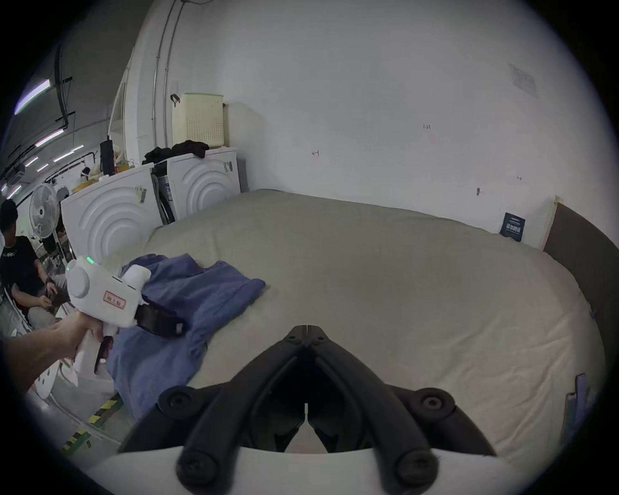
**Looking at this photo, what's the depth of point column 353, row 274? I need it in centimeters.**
40.6cm or so.

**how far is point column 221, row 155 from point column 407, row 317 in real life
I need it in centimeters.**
That's roughly 134.2cm.

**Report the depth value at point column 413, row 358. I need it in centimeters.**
Roughly 21.7cm.

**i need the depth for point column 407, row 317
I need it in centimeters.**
About 28.8cm from the camera.

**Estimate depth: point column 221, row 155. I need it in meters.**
It's about 1.065m away.

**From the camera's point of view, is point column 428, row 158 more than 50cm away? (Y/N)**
Y.

